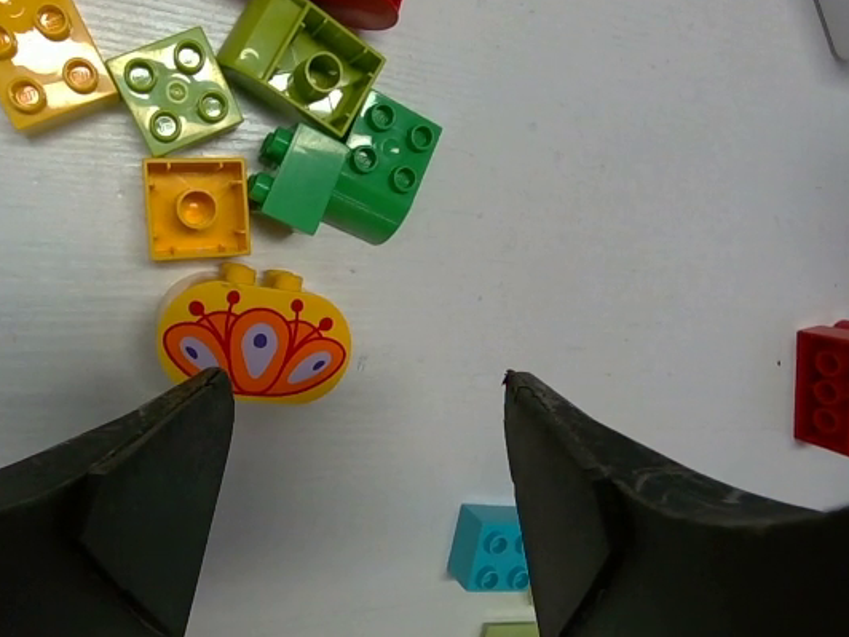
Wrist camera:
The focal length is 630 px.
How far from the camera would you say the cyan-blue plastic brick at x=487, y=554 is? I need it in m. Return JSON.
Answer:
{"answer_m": 0.265}
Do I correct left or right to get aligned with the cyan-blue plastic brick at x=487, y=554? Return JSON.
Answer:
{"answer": "right"}
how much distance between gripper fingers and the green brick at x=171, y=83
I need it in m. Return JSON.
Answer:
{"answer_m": 0.118}
